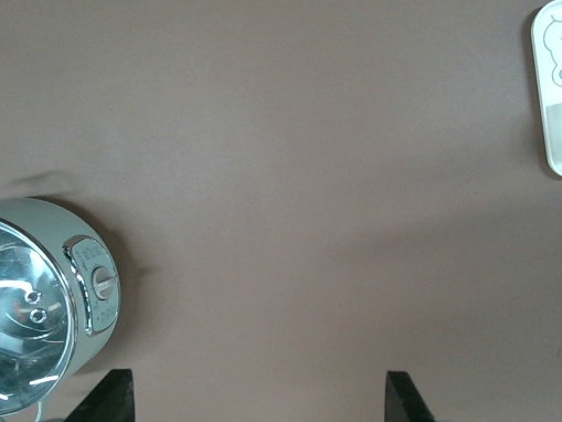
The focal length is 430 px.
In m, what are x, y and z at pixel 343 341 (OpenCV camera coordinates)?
(0.089, 0.186, 0.597)

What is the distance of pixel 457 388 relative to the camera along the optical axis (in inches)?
23.46

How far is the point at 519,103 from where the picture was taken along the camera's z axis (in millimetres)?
552

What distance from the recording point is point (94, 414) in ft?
0.389

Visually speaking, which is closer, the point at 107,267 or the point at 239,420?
the point at 107,267

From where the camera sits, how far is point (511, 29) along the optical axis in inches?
21.40

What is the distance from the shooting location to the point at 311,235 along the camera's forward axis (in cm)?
58.3

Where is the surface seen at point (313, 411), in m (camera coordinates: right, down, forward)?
(0.047, 0.293, 0.610)

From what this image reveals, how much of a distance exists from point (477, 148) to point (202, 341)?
46.1cm

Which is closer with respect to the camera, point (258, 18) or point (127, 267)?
point (258, 18)

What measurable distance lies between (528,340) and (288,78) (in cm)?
48.9

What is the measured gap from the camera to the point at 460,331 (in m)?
0.587

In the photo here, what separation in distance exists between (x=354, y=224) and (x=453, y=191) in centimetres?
13.7

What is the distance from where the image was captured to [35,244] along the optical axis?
0.463 metres

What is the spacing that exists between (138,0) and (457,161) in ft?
1.520

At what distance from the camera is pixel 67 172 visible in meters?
0.590

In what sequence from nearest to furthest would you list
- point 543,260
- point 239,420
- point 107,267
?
point 107,267
point 543,260
point 239,420

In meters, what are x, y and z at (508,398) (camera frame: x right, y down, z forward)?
(0.327, 0.269, 0.594)

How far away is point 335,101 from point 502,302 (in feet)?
1.177

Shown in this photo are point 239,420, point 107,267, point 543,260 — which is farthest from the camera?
point 239,420

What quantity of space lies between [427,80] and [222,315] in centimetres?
41.9

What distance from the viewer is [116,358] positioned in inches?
24.24
